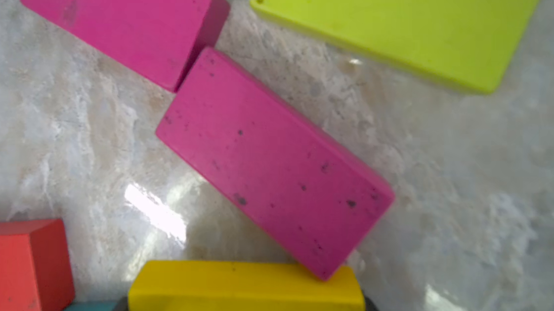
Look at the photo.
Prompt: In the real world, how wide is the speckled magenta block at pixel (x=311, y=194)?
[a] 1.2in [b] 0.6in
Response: [a] 1.2in

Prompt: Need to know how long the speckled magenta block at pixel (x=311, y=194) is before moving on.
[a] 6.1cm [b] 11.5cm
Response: [a] 6.1cm

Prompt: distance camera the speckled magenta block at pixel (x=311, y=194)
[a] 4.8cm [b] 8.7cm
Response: [b] 8.7cm

